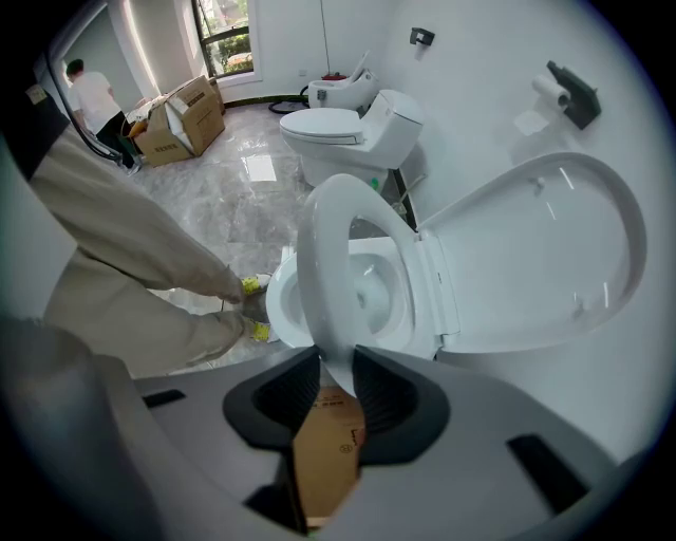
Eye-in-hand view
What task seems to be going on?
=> Raising or lowering a toilet seat
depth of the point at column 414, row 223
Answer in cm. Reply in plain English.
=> The point at column 414, row 223 appears at a camera distance of 96.6 cm.
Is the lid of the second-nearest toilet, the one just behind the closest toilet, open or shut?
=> Shut
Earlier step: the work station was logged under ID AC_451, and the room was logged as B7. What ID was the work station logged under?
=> AC_451
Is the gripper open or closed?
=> The gripper is closed around the rim of the toilet seat.
